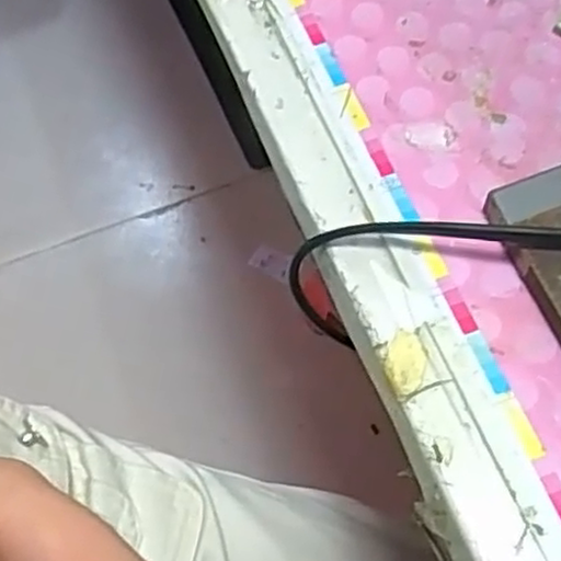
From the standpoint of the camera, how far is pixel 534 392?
0.220 meters

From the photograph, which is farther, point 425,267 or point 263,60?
point 263,60

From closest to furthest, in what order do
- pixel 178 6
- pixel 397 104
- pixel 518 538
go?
pixel 518 538 → pixel 397 104 → pixel 178 6

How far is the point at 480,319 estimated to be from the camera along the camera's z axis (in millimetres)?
231

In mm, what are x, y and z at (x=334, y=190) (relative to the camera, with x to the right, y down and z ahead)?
(18, -29, 257)

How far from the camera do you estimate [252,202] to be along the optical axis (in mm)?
1132

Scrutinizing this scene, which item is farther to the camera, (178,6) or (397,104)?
(178,6)

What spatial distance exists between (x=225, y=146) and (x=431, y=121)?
982 mm

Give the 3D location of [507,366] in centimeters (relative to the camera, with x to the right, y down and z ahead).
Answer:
(6.6, 2.5, 22.5)

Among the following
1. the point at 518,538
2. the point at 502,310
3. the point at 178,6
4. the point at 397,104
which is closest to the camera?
the point at 518,538

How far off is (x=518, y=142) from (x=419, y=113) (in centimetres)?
3.5

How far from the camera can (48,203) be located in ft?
3.878

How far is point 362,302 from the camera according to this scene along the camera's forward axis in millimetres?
238

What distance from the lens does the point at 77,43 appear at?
4.572ft

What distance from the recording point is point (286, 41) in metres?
0.284

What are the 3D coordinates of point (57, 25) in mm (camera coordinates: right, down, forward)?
(-388, -444, 1395)

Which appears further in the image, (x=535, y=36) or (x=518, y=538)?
(x=535, y=36)

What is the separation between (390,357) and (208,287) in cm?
89.0

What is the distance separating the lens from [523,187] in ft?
0.789

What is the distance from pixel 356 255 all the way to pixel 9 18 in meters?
1.313

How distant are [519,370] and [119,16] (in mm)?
1335

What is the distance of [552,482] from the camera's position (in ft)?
0.684

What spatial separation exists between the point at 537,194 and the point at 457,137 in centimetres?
3.7
